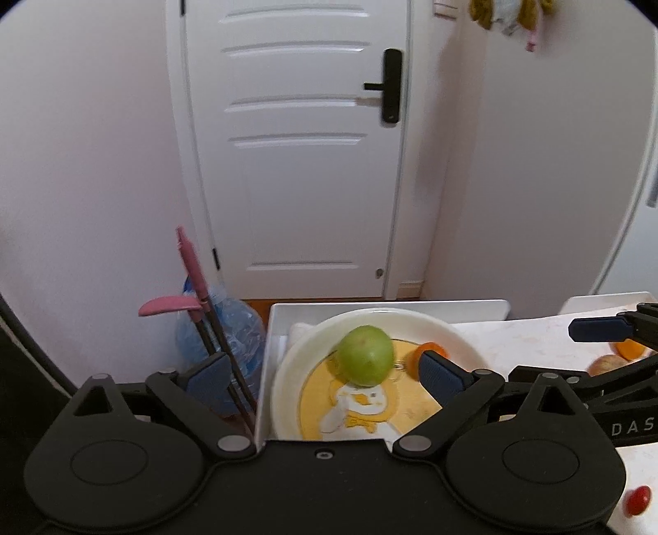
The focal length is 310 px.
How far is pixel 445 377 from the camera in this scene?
0.11m

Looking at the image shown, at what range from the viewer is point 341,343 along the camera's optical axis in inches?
10.20

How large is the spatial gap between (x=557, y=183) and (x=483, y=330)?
1.438 ft

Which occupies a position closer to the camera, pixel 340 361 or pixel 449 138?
pixel 340 361

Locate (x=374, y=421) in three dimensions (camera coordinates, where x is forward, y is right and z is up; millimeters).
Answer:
(241, 42, -115)

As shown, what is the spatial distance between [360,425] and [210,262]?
1.20 metres

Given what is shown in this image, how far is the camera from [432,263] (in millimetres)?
1294

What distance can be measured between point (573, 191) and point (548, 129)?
15.9cm

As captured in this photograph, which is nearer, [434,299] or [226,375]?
[226,375]

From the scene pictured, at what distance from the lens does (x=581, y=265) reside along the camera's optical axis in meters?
0.44

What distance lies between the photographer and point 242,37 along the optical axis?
737 mm

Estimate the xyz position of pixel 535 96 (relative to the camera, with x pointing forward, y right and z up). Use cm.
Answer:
(48.0, 48.4, 43.3)

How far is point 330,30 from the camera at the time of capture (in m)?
0.74

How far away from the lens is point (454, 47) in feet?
2.47

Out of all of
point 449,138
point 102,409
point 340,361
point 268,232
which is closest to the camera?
point 102,409

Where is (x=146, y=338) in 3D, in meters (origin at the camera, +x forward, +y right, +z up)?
(0.800, -0.537, -0.160)

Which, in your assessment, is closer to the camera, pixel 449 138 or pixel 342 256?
pixel 449 138

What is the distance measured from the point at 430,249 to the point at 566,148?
882 millimetres

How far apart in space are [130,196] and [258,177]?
497mm

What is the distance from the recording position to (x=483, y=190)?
2.653 feet

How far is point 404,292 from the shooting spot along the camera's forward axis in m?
1.46

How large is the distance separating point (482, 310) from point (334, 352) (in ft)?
0.58

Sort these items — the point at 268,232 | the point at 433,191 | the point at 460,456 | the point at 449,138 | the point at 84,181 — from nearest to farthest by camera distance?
the point at 460,456 → the point at 84,181 → the point at 449,138 → the point at 433,191 → the point at 268,232
